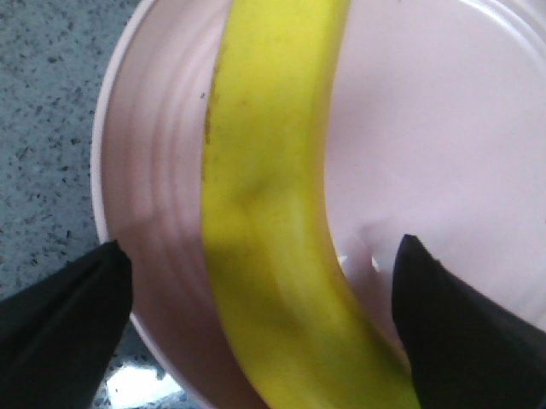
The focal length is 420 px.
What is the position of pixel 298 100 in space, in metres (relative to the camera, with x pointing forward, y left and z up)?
(0.100, -0.006, 0.020)

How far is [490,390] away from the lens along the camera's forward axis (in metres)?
0.072

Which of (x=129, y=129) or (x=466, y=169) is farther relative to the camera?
(x=466, y=169)

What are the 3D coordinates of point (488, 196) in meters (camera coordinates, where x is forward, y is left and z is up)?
(0.161, -0.082, -0.004)

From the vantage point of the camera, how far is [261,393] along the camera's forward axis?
4.29 inches

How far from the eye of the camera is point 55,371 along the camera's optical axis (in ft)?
0.239

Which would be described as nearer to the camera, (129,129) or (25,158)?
(129,129)

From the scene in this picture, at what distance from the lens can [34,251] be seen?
0.151 meters

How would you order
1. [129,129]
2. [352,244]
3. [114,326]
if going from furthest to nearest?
1. [352,244]
2. [129,129]
3. [114,326]

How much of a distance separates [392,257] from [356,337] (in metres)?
0.060

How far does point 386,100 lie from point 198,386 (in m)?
0.121

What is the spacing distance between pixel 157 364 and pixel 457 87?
153 millimetres

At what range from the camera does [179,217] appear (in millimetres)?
146

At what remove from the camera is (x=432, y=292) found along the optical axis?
9.1cm

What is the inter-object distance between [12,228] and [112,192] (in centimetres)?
5.1

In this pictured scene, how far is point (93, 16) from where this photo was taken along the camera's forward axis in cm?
16.6

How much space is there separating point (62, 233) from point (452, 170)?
147mm

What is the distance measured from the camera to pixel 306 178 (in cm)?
10.2

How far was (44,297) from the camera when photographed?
0.075m

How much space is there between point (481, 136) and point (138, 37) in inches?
5.16

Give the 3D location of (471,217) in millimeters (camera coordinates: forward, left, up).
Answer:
(160, -75, -12)

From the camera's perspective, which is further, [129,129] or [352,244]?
[352,244]

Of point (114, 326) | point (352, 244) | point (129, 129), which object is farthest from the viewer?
point (352, 244)
